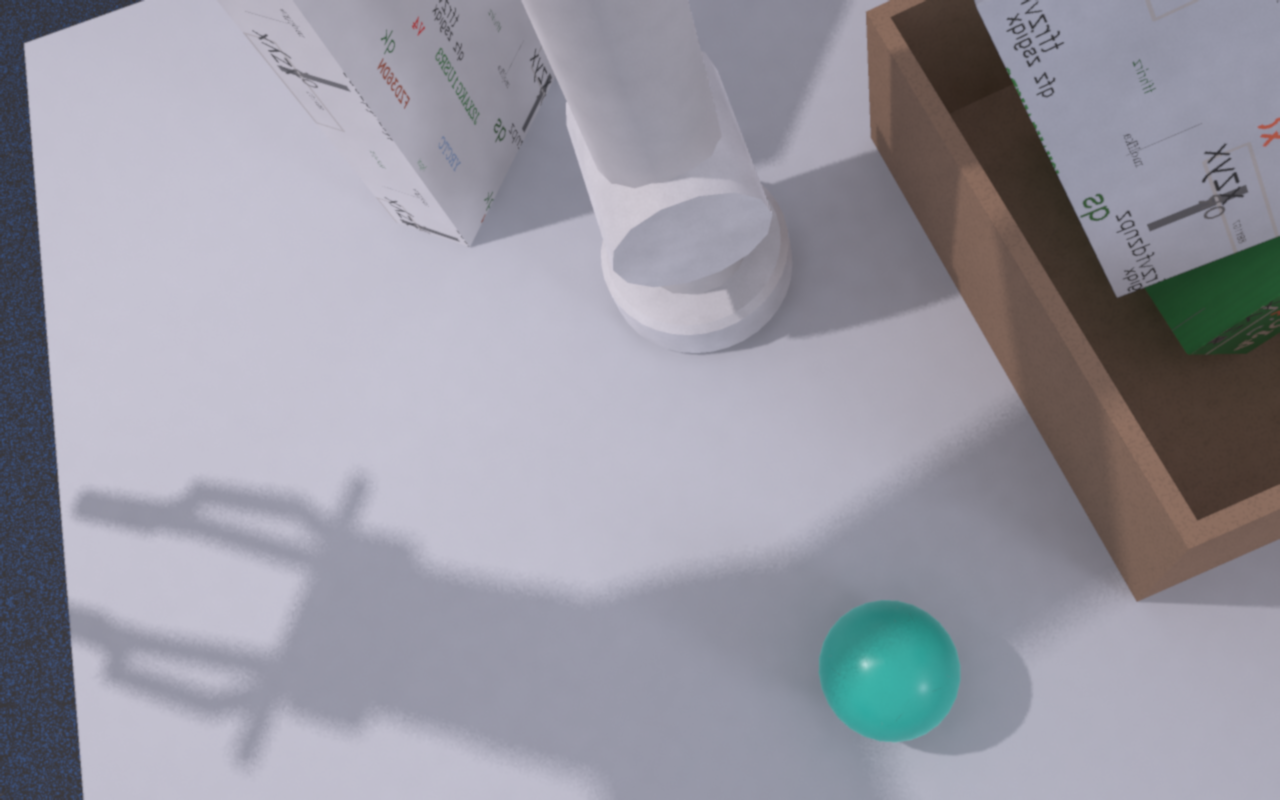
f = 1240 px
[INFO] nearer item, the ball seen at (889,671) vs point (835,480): ball seen at (889,671)
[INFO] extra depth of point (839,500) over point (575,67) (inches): 7
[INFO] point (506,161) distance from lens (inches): 30
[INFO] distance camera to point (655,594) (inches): 26
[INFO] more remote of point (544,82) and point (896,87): point (544,82)
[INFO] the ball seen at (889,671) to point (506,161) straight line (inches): 15
